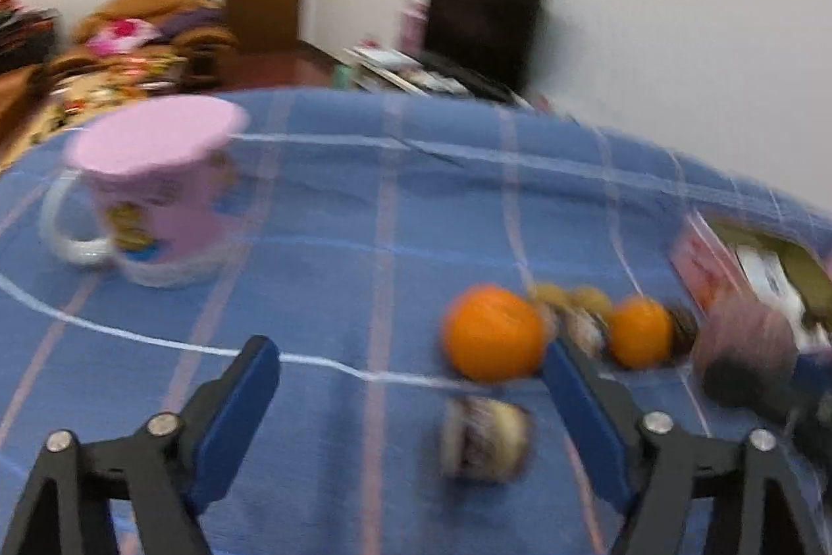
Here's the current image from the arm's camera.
Checking the orange at pixel 493,332 against the blue checked cloth, the farther from the camera turns out to be the blue checked cloth.
The orange at pixel 493,332 has a width of 48 millimeters.
